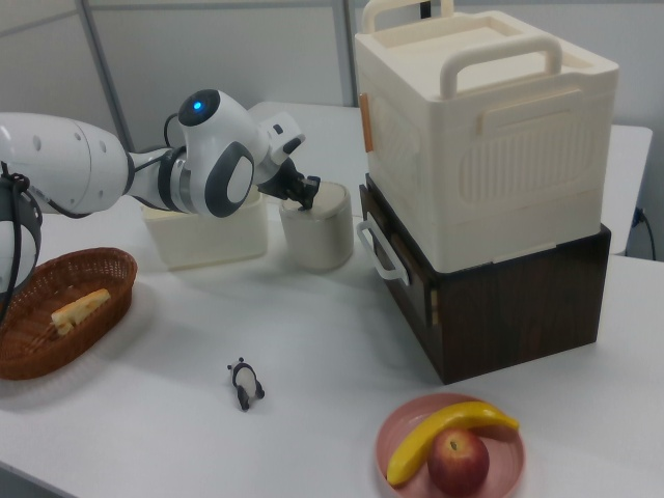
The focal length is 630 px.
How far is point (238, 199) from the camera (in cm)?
92.7
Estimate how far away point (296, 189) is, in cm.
111.2
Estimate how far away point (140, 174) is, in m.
0.922
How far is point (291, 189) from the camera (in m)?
1.104
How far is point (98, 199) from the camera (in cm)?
71.5
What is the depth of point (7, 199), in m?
0.584
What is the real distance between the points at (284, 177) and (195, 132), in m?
0.208
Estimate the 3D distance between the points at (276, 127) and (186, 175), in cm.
18.7
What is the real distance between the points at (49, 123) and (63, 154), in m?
0.037
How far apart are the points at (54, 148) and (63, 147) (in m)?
0.011
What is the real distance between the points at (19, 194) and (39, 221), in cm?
3.6
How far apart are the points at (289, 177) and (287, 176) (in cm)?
0.6
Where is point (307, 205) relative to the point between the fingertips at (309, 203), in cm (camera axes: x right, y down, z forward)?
-0.3, 0.5, -1.7
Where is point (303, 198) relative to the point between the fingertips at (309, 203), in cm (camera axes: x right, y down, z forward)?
-1.0, -0.6, -5.2
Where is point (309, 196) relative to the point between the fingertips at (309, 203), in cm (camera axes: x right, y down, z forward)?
0.3, -0.8, -7.2
